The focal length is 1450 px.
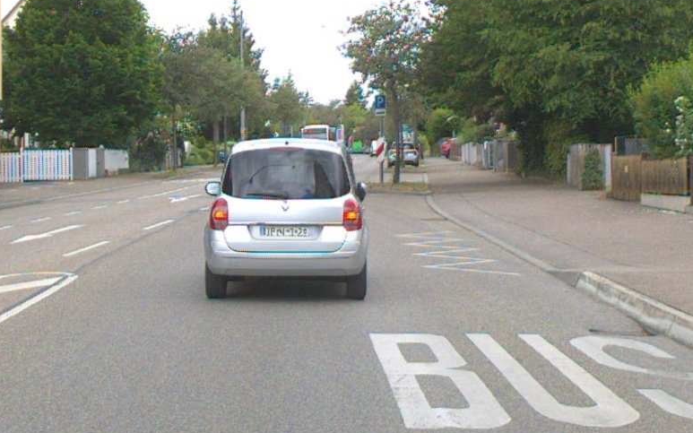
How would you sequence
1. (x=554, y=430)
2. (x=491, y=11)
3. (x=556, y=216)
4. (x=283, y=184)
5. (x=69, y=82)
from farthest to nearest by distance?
(x=69, y=82)
(x=491, y=11)
(x=556, y=216)
(x=283, y=184)
(x=554, y=430)

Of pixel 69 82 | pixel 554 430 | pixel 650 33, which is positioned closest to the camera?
pixel 554 430

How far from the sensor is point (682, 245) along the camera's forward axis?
2052 cm

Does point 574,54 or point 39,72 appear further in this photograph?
point 39,72

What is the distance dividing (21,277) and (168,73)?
50473mm

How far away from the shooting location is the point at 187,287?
16.0 metres

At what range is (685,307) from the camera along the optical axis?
1247 cm

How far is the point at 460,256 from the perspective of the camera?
20.1 m

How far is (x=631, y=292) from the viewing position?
1392cm

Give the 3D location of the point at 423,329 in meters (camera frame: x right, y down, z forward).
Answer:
(0.65, 0.90, 12.31)

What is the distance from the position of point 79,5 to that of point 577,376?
59411mm

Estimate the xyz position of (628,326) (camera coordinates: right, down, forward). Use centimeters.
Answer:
(253, 94, 1311)

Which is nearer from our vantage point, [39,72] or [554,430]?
[554,430]

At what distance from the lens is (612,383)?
31.2 feet

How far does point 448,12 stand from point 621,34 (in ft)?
23.3

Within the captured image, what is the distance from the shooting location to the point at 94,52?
64.0 m

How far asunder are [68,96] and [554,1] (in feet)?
96.0

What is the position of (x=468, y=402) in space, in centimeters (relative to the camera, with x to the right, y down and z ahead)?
(73, 107, 880)

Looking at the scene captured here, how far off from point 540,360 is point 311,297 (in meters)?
4.64

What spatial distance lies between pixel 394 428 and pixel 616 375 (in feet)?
8.13

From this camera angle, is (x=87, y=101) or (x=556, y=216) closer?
(x=556, y=216)

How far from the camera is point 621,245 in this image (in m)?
21.2

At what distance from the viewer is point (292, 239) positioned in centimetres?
1391
